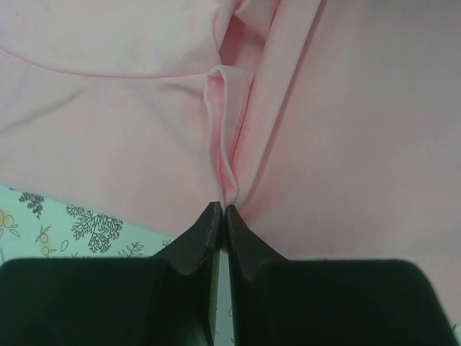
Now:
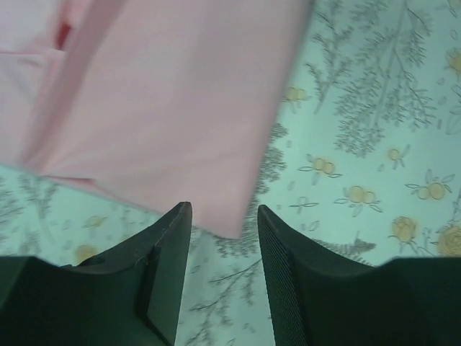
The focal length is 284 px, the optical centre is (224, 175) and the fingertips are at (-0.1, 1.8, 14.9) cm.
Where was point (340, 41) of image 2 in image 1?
out of view
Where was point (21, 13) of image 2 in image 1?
[162, 17]
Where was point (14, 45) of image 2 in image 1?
[155, 65]
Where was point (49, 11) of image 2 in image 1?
[213, 6]
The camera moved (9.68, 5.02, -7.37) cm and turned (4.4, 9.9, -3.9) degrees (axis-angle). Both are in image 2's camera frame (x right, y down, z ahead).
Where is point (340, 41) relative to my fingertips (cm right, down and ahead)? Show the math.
Match in image 1: out of view, so can't triangulate
Depth by eye ≈ 22.6 cm
Right of the camera ≈ 9.3 cm
Down from the camera ≈ -10.8 cm
From the fingertips = (right, down, depth) - fingertips = (9.3, -10.8, 22.6) - (-0.1, 1.8, 14.9) = (9.4, -12.6, 7.7) cm
Would closing now pinch that exact spot? no
